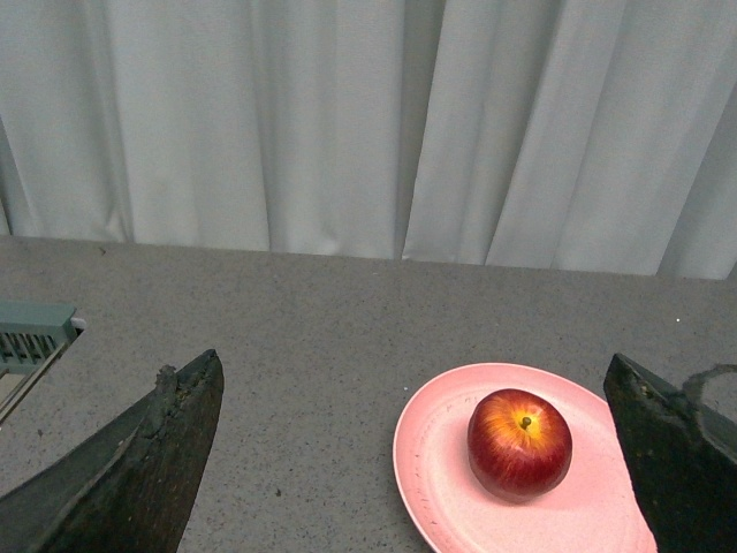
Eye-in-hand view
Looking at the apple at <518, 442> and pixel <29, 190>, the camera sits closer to the apple at <518, 442>.
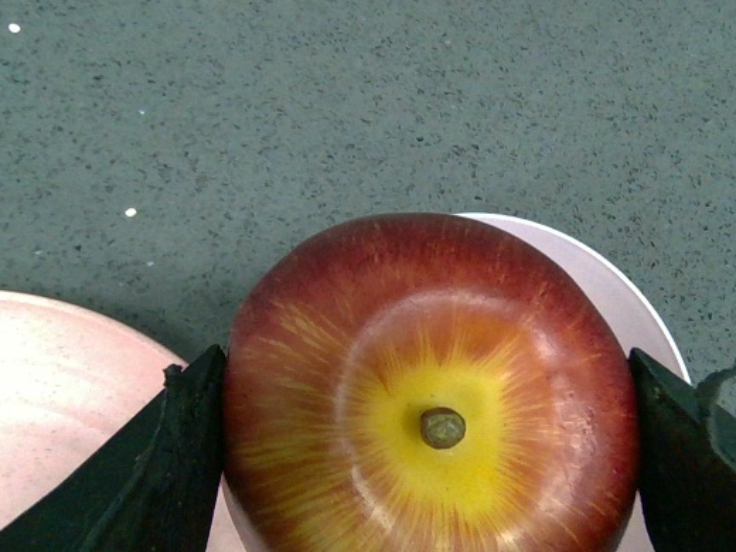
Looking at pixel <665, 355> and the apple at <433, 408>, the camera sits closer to the apple at <433, 408>.
